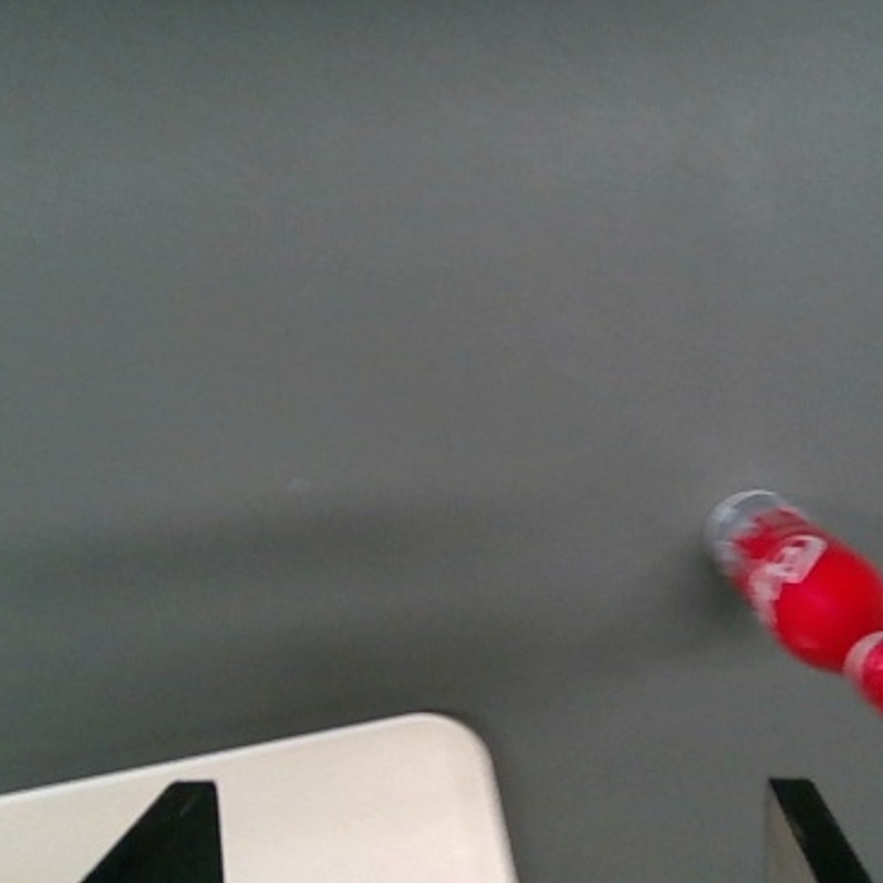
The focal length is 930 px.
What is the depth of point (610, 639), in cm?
50.0
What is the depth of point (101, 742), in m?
0.485
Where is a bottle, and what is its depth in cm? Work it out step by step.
Position in the image: (819, 598)
Edge pixels: (793, 656), (865, 560)
Span in the image = sqrt((865 - 793)**2 + (656 - 560)**2) = 120 px
Physical span ~ 5.0 cm
Distance from the camera = focal length * physical span / span in the image = 930 * 5.0 / 120 = 38.8 cm
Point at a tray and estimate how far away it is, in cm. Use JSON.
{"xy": [293, 865], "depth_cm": 51.0}
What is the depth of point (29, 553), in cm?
46.0
